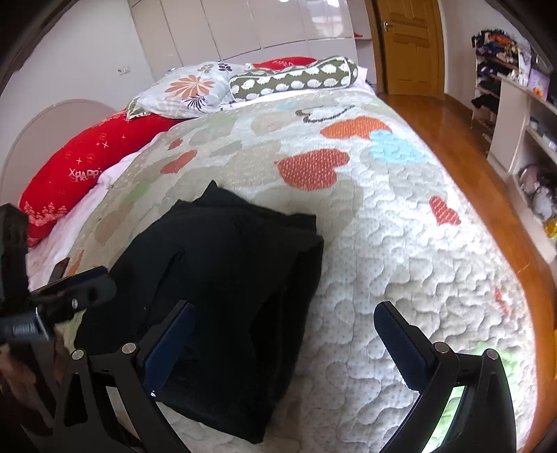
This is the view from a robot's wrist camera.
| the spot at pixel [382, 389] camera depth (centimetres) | 10.0 |
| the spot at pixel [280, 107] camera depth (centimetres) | 46.7 |
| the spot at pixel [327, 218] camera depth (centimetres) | 19.9 |
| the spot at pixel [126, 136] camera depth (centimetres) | 58.0 |
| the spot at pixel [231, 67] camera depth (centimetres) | 67.9 |
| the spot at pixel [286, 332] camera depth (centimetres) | 12.4 |
